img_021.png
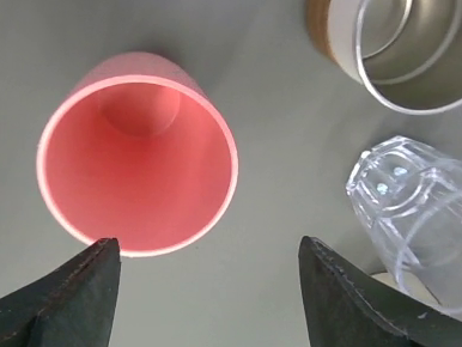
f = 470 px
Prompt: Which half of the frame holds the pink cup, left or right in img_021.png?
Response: left

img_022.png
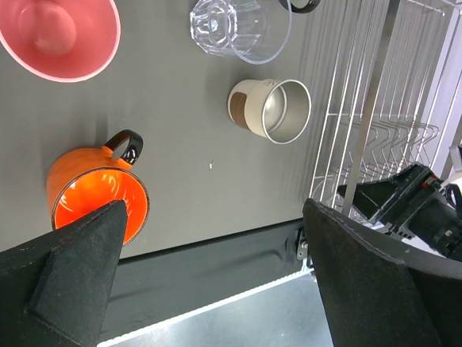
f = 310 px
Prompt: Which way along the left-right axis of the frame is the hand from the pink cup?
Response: right

